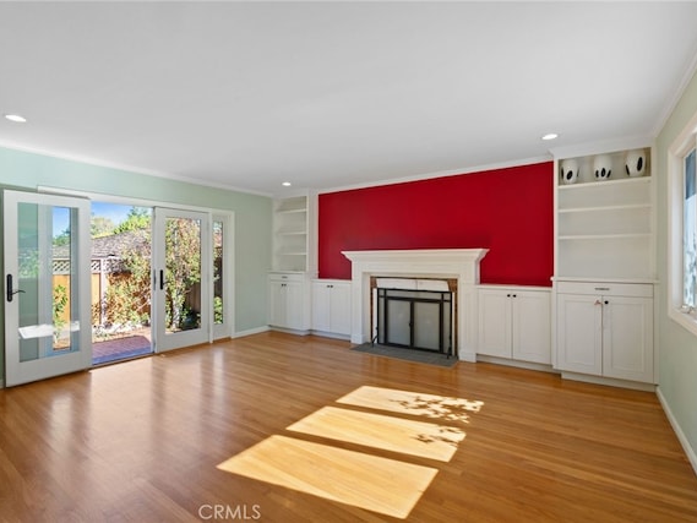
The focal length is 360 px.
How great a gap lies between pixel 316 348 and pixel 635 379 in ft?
12.3

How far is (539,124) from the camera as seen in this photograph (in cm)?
319

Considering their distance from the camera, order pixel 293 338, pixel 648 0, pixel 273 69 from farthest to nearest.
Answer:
pixel 293 338 > pixel 273 69 > pixel 648 0

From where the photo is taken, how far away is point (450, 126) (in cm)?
324

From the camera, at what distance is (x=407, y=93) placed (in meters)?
2.58

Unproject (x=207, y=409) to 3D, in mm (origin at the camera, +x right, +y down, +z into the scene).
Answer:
(-1232, 1294, 3103)

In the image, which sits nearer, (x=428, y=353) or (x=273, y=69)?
(x=273, y=69)

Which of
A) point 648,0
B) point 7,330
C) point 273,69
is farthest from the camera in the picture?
point 7,330

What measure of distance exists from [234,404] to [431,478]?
187 centimetres

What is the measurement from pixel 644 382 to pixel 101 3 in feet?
16.5

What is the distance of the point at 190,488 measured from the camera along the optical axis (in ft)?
6.69

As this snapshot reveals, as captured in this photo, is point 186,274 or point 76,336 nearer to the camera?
point 76,336

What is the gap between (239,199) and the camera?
6061mm

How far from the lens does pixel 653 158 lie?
352 cm

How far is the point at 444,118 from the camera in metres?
3.04

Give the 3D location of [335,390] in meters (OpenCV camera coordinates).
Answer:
(-0.14, 1.30, 3.60)

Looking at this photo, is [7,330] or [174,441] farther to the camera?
[7,330]

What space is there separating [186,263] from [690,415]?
5.69m

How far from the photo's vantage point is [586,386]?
12.0 ft

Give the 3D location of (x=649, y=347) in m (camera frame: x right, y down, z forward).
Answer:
(2.90, 0.83, 3.42)

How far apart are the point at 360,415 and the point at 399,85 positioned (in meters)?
2.59

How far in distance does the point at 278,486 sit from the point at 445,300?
134 inches

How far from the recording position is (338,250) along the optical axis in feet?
20.0
